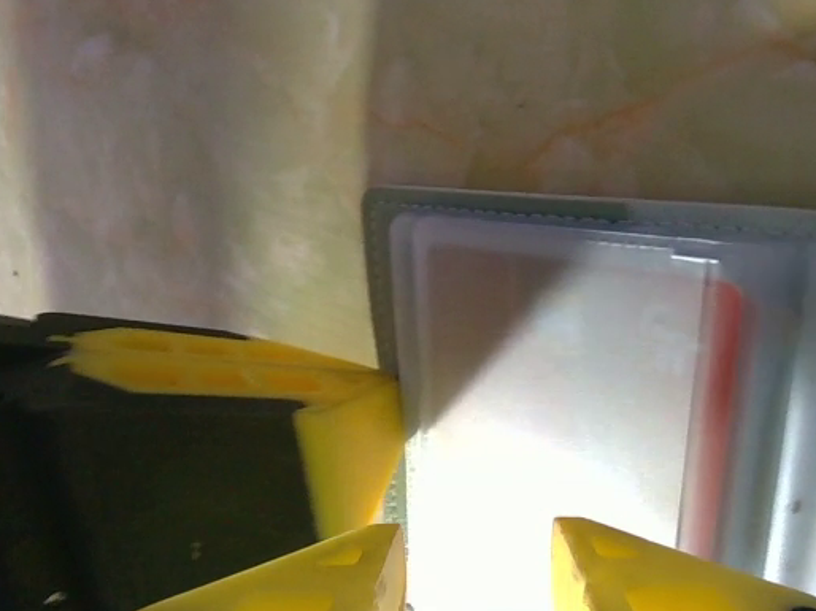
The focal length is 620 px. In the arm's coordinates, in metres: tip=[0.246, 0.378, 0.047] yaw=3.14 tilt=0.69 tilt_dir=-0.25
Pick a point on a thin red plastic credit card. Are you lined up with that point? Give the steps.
Thin red plastic credit card: pixel (723, 403)
Going straight down, the gripper lands at: (559, 482)
Offset right in the image ≈ 0.027 m
Offset up in the image ≈ 0.022 m
Image right, in the arm's axes = (cos(yaw), sin(yaw)) = (cos(3.14), sin(3.14)) = (-1.000, 0.002)
Image up, in the arm's axes = (-sin(yaw), cos(yaw)) = (-0.002, -1.000)
Move = offset right × image right + offset up × image up = 0.027 × (-1.000, 0.002) + 0.022 × (-0.002, -1.000) = (-0.027, -0.022) m
Goal = tip + move = (0.246, 0.378) + (-0.027, -0.022) = (0.219, 0.356) m
Length of the move = √((-0.027)² + (-0.022)²) = 0.035 m
Lined up (within 0.02 m)? 0.035 ≥ 0.02, so no
